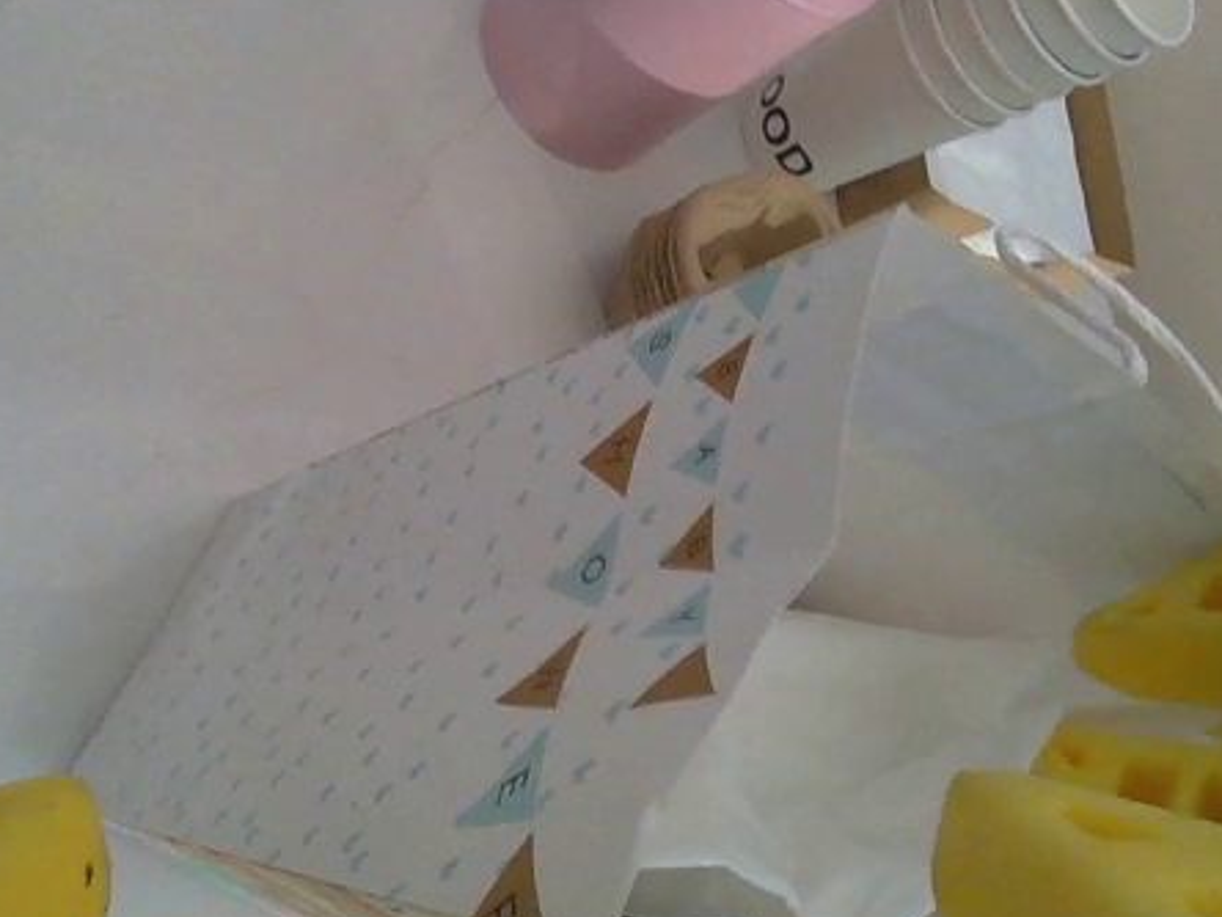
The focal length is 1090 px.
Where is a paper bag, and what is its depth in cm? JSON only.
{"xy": [425, 687], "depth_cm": 17.2}
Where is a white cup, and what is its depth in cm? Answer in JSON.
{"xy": [860, 108], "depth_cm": 51.4}
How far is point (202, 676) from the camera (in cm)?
27.2
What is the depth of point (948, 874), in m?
0.092
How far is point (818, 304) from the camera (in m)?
0.156
